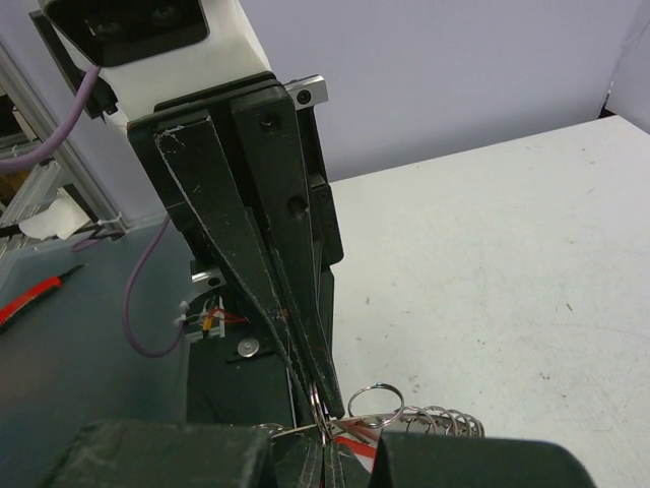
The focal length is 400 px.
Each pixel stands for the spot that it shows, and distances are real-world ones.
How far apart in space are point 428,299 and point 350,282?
11.6 centimetres

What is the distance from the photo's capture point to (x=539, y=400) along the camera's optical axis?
0.433m

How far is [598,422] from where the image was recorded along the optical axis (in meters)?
0.406

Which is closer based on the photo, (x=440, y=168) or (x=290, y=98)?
(x=290, y=98)

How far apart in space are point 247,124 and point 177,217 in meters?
0.050

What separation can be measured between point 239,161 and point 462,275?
1.620ft

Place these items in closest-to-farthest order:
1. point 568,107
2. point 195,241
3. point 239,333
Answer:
point 195,241
point 239,333
point 568,107

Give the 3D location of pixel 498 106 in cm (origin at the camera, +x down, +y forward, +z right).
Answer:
(-26.0, 75.9, 33.5)

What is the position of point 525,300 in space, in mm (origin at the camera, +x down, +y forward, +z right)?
(76, 522, 266)

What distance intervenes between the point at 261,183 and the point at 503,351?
0.444 metres

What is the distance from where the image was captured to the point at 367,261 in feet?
2.045

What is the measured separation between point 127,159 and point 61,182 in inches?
16.05

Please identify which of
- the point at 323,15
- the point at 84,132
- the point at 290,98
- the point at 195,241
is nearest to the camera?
the point at 290,98

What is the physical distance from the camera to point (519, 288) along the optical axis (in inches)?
21.12

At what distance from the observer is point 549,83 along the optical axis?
0.746m

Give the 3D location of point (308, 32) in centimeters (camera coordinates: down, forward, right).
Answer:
(-32.5, 61.3, -2.3)

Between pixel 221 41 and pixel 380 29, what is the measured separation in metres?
0.580

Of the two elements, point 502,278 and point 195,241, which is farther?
point 502,278

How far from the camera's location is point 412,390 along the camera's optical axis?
1.531 feet

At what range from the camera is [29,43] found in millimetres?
562

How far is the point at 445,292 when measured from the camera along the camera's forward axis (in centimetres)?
55.5

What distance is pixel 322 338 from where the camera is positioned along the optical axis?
14.0cm

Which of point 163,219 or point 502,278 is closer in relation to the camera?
point 502,278
